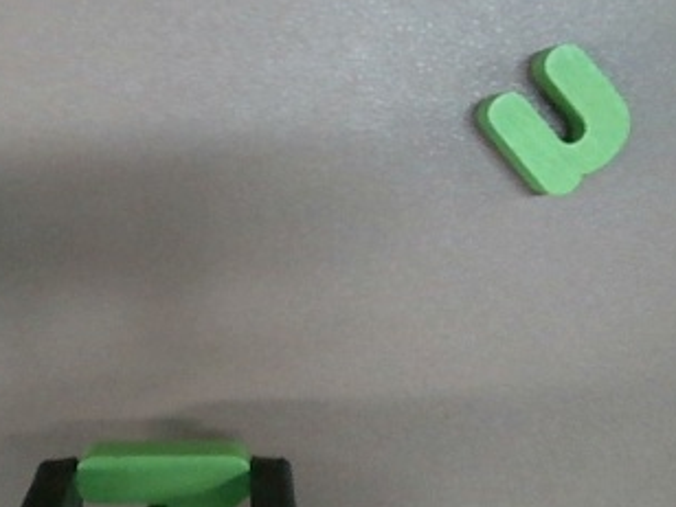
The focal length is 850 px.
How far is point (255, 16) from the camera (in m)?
0.168
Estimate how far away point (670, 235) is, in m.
0.171
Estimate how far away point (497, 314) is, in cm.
17.3
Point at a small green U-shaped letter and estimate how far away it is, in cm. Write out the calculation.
Location: (549, 163)
Edges: (510, 161), (607, 79)
Span in the image = sqrt((607 - 510)**2 + (161 - 79)**2) = 127 px
Physical span ~ 2.4 cm
Distance from the camera = focal length * physical span / span in the image = 850 * 2.4 / 127 = 16.1 cm
